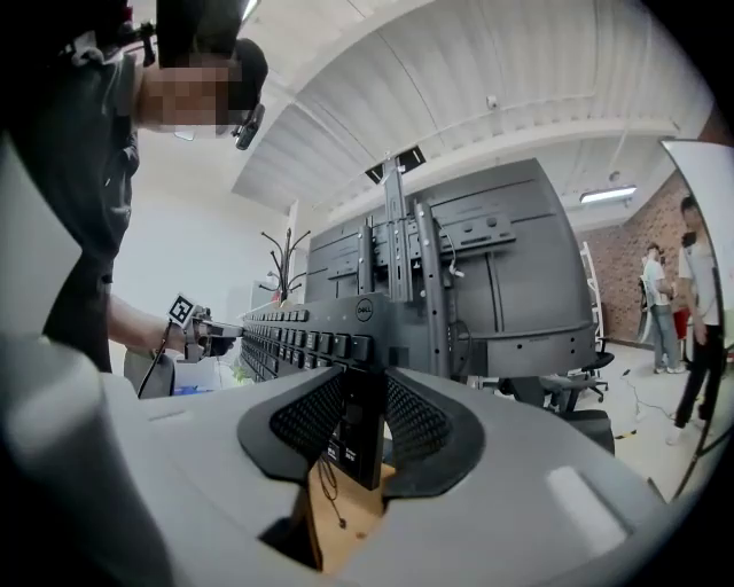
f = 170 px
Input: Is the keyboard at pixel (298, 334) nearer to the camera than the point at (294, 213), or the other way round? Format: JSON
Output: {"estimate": "keyboard at pixel (298, 334)"}
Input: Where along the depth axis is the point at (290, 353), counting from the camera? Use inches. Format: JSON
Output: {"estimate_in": 6}
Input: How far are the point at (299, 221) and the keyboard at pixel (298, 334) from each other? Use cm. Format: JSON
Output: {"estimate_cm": 246}
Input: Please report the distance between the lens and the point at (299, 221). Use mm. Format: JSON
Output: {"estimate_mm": 2219}
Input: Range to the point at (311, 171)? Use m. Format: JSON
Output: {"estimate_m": 1.79}
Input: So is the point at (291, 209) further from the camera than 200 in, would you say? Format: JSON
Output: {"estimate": false}
